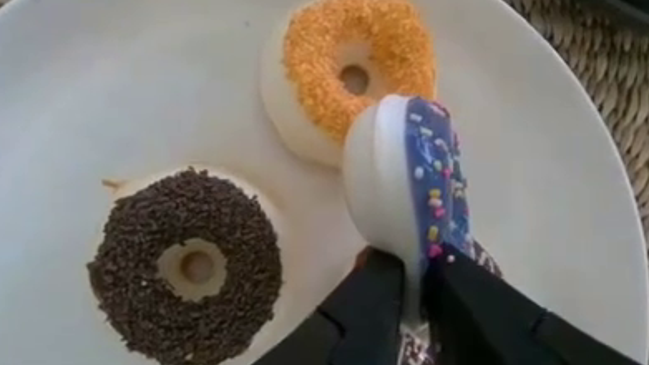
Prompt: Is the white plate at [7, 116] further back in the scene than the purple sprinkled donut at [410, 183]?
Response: yes

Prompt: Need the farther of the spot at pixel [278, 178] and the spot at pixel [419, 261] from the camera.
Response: spot at pixel [278, 178]

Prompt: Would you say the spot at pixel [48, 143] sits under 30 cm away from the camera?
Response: yes

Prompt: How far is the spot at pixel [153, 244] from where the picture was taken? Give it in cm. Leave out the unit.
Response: 12.4

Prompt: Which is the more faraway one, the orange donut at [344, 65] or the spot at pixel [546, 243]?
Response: spot at pixel [546, 243]

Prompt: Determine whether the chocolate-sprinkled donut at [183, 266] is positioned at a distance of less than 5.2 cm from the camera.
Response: no

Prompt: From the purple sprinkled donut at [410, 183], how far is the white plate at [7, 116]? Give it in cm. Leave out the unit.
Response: 9.5

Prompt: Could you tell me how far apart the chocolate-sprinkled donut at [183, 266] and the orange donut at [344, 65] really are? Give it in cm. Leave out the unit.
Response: 6.3

